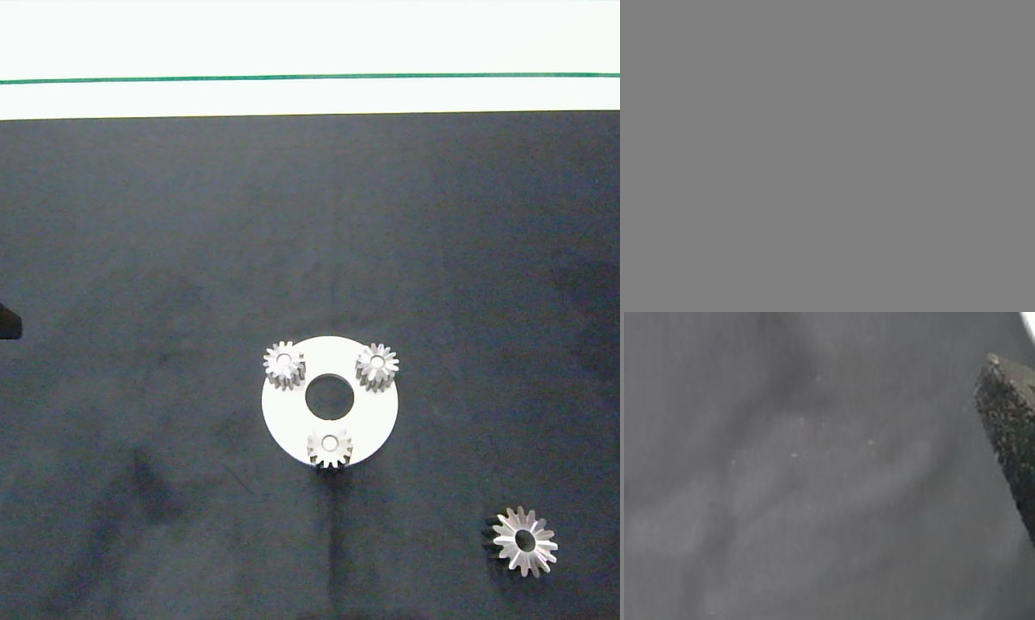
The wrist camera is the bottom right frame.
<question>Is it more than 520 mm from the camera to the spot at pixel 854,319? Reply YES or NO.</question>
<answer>NO</answer>
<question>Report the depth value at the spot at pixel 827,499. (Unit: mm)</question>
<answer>388 mm</answer>
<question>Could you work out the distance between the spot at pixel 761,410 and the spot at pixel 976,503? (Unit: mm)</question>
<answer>135 mm</answer>
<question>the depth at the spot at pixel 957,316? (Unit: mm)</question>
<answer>364 mm</answer>
